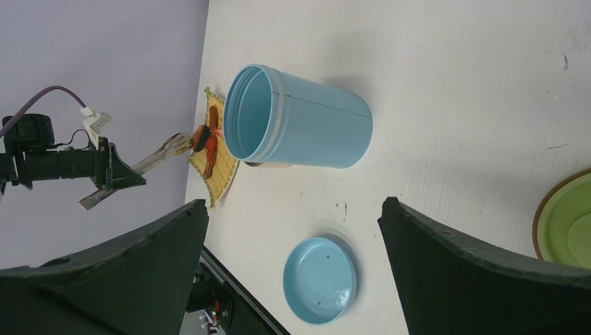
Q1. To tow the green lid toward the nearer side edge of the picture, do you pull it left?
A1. No.

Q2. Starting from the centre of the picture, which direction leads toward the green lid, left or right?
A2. Right.

